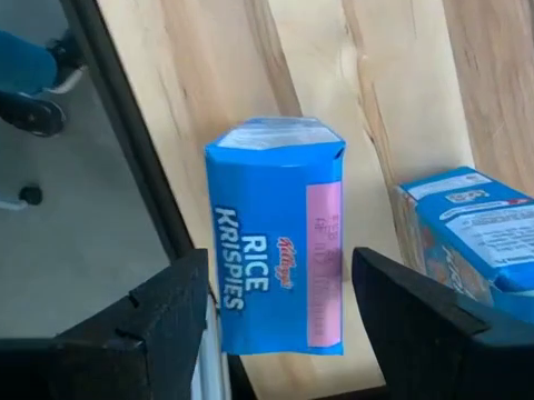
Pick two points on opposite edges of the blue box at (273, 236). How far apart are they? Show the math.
Actual size ≈ 3.8 cm
Endpoints: (214, 236), (340, 236)
Size in pixels = 340 - 214 = 126 px
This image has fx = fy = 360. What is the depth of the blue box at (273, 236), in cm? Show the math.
Distance = focal length * actual size / size in pixels = 360 * 3.8 / 126 = 10.9 cm
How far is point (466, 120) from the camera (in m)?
0.207
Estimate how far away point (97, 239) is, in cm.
118.8
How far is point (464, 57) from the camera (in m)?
0.198
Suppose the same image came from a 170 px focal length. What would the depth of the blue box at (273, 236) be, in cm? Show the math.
Distance = focal length * actual size / size in pixels = 170 * 3.8 / 126 = 5.1 cm
